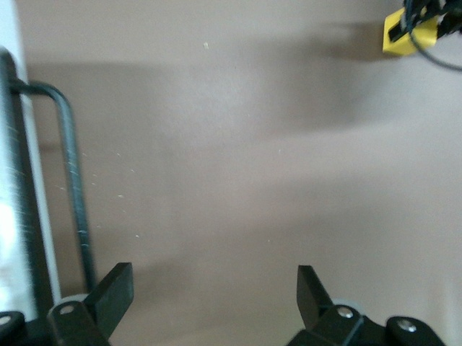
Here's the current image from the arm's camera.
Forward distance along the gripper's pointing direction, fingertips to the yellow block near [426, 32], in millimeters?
239 millimeters
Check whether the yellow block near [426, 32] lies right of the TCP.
Yes
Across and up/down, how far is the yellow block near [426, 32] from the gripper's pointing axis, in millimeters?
Right 275 millimeters, then up 240 millimeters
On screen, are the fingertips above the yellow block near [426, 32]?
No
